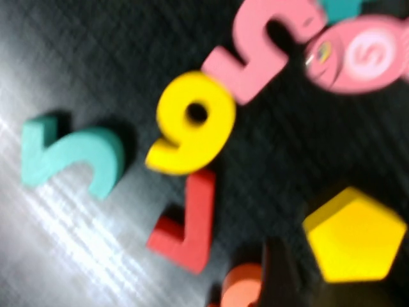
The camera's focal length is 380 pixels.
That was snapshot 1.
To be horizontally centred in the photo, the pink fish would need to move left.
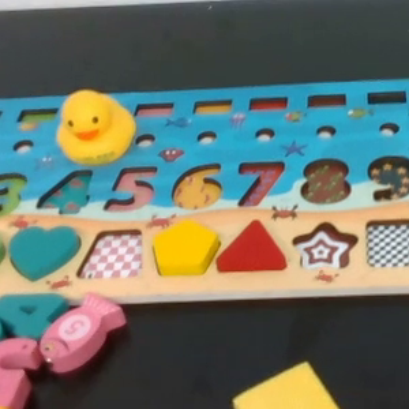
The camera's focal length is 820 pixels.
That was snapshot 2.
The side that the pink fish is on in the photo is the left.
